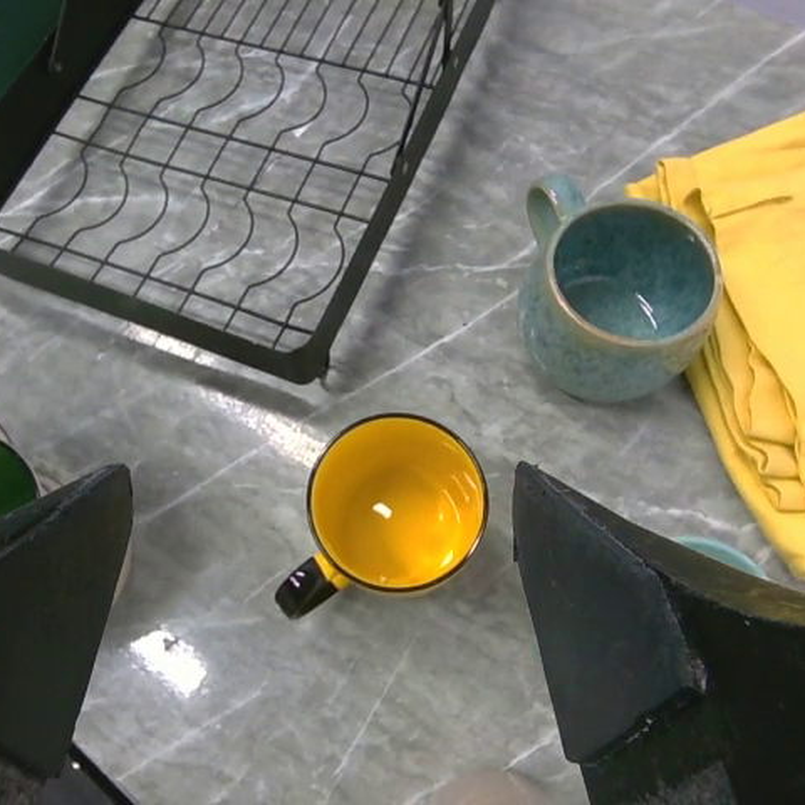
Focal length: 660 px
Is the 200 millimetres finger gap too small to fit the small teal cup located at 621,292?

Nope.

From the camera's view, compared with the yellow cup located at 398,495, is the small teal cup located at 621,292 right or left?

Right.

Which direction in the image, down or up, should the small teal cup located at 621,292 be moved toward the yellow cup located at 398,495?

Down.

